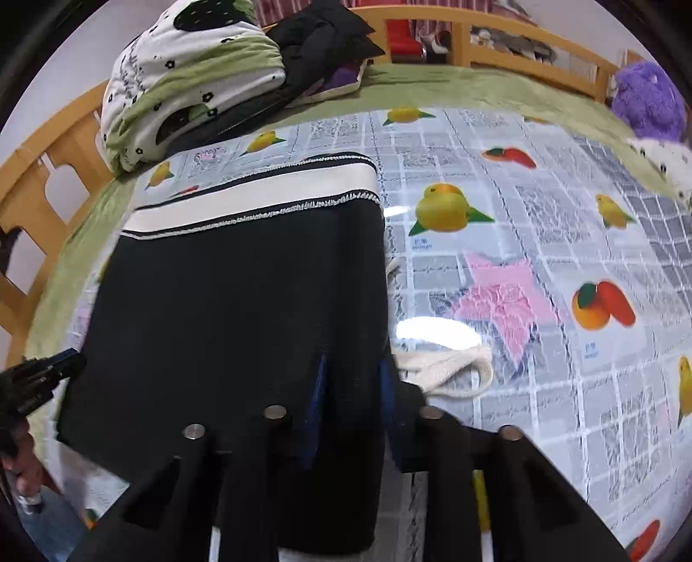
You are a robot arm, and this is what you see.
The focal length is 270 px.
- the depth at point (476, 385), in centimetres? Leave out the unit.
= 15.0
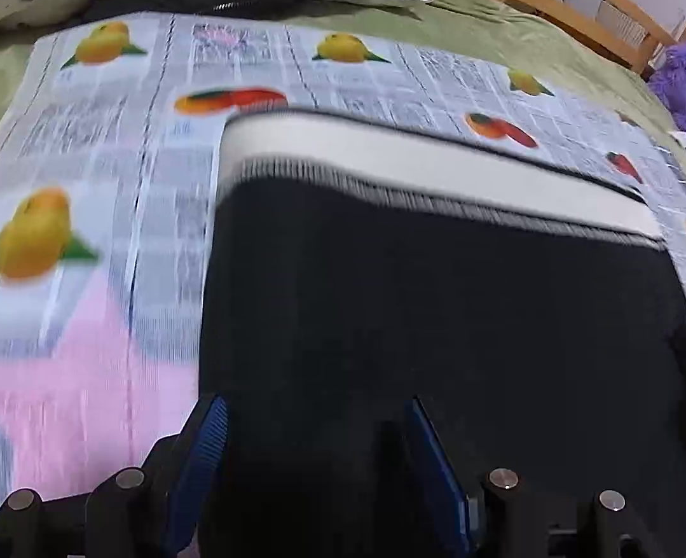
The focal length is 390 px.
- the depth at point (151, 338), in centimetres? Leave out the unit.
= 16.6
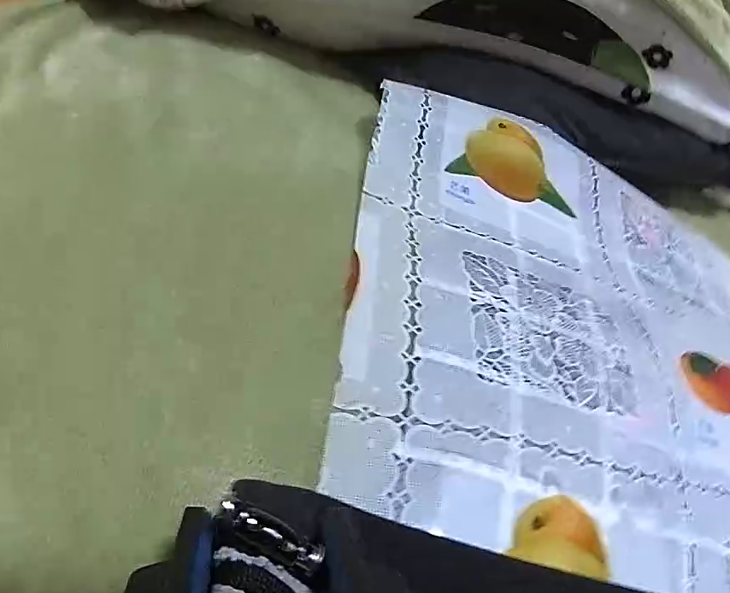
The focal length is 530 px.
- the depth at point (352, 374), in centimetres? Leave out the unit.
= 16.5
